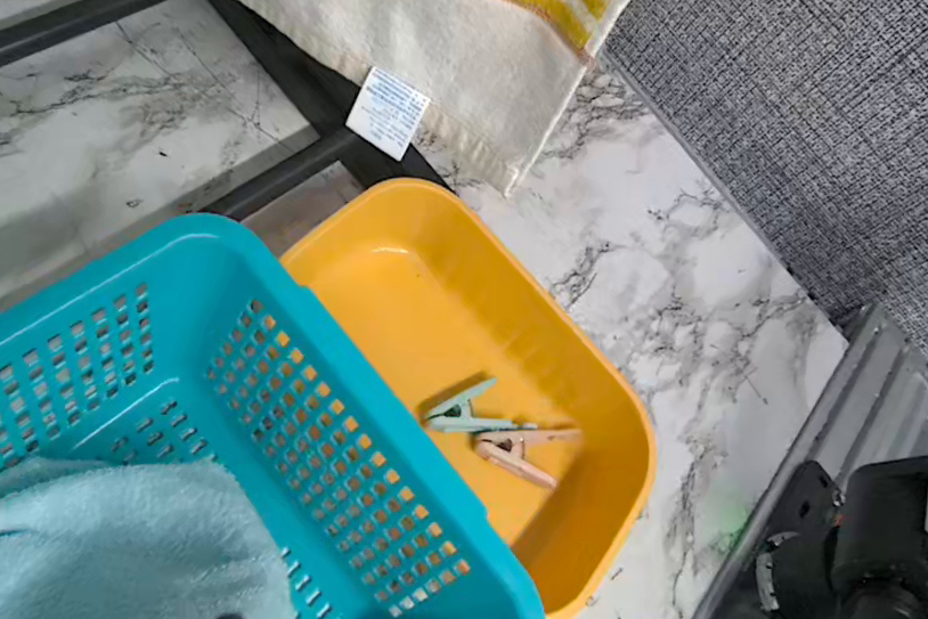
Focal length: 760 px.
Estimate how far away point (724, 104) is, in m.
0.748
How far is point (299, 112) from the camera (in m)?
0.544
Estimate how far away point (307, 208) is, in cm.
51.2
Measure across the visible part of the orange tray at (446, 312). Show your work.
Actual size: about 24.6 cm
Edge pixels: (361, 196), (620, 545)
Size in pixels = sqrt((620 - 361)^2 + (545 - 196)^2) = 435 px
